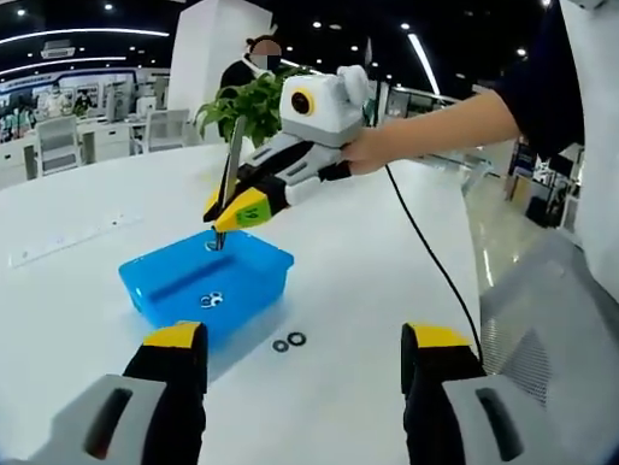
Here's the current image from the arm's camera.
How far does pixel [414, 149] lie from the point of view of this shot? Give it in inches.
10.8 in.
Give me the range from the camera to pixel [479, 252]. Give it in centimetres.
243.3 cm.
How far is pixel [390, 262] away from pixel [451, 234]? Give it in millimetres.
249 mm.
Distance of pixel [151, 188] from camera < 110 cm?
Yep.
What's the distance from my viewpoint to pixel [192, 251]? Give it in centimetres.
29.5 cm.
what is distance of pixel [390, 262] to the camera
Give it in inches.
16.1 in.
